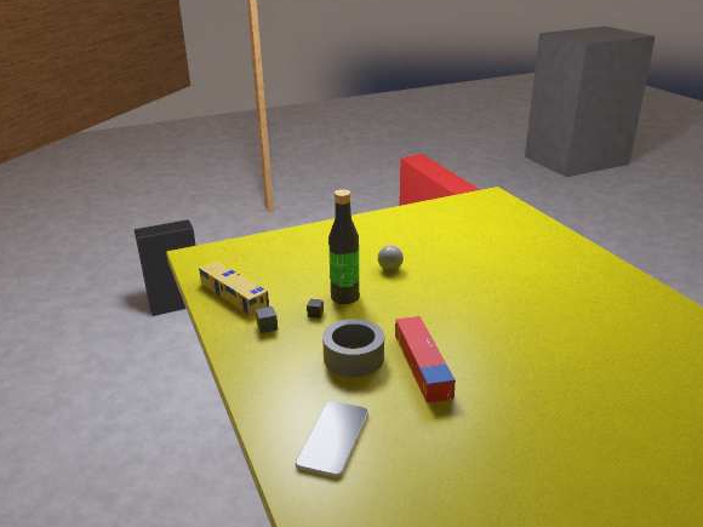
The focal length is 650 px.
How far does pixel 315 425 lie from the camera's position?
100.0 centimetres

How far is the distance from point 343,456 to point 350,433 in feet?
0.159

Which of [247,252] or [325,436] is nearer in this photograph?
[325,436]

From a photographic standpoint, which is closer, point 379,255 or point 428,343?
point 428,343

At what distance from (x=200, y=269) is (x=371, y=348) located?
46.7 cm

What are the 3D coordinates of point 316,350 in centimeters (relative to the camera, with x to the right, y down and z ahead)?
(-6.3, 15.9, 118.5)

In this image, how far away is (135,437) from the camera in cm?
211.9

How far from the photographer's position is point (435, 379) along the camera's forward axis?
1045mm

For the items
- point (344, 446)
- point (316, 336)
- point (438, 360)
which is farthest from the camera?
point (316, 336)

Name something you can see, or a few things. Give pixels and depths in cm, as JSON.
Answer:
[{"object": "box", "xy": [234, 287], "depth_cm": 131.1}, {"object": "phone", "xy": [332, 439], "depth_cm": 97.4}, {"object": "block", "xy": [267, 319], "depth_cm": 122.6}]

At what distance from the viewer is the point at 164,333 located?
8.675 feet

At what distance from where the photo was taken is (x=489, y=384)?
109.3 centimetres

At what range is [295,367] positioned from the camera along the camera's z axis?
1142mm

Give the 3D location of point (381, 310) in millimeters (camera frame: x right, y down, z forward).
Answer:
(59, 94, 1299)

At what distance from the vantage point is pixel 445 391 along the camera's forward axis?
1.051m

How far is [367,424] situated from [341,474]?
0.374 feet

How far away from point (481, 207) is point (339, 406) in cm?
86.7

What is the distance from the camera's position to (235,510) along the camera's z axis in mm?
1855
